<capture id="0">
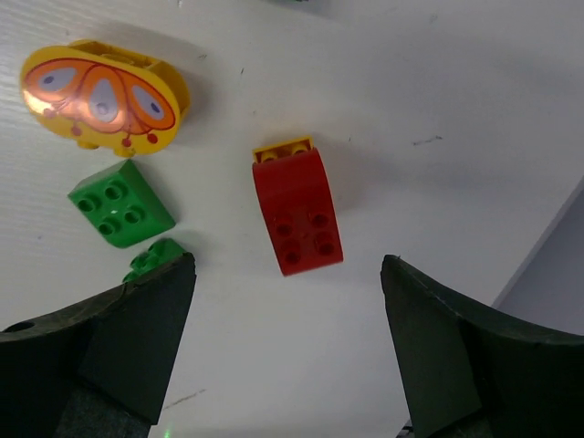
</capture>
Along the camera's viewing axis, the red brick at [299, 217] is 16 centimeters out.
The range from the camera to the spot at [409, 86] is 19 centimeters.
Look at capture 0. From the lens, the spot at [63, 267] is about 23 centimeters away.
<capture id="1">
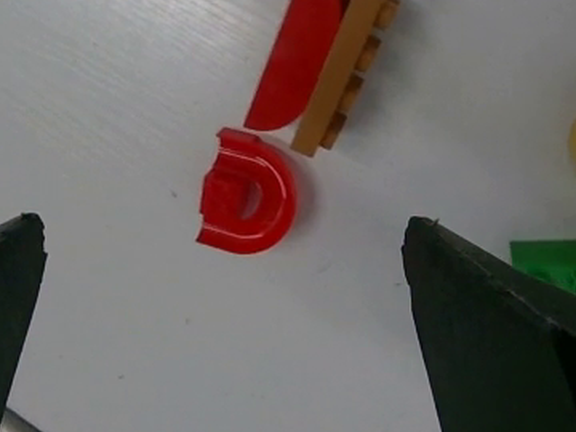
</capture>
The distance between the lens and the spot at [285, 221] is 26 centimeters.
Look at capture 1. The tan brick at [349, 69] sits 21 centimeters from the camera.
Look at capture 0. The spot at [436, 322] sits 9 centimeters from the camera.
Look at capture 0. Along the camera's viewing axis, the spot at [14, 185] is 19 centimeters out.
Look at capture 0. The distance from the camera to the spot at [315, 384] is 32 centimeters.
